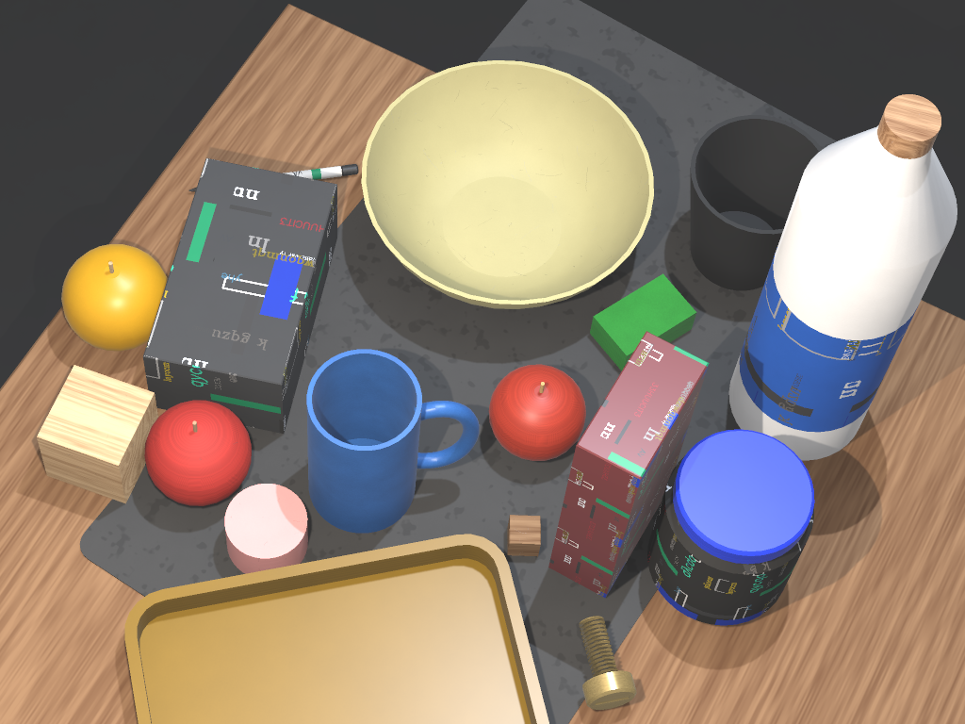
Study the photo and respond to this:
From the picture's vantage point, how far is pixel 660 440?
3.758 ft

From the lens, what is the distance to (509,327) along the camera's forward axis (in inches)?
53.86

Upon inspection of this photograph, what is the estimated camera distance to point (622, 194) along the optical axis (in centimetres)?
138.4

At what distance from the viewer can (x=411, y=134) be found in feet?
4.58

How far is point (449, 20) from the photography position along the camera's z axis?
2265mm

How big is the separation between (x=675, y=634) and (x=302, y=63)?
1.591 feet

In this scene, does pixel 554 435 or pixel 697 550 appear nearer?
pixel 697 550

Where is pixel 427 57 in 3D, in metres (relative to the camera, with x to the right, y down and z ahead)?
(-0.059, -0.326, 2.240)

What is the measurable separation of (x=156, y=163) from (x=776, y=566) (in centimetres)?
112.0

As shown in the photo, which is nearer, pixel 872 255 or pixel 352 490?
pixel 872 255

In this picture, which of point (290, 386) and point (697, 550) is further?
point (290, 386)

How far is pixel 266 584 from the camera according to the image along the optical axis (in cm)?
125.0

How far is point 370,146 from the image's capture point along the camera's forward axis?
1.36 m

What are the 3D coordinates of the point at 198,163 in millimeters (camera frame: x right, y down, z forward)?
(-192, -134, 1416)

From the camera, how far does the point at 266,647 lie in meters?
1.25

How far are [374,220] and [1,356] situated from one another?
811 millimetres

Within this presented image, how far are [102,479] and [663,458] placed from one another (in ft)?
1.12
